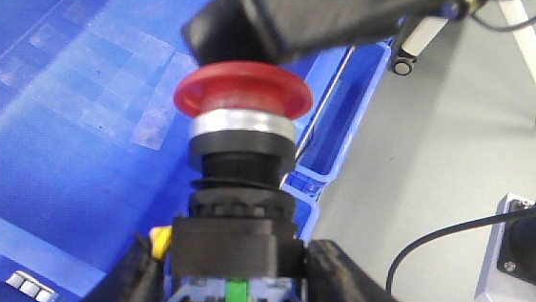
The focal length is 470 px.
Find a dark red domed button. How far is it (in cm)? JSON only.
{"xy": [261, 86], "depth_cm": 11.7}
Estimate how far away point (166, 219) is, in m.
0.43
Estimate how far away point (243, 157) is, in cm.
11.1
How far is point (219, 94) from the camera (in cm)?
11.6
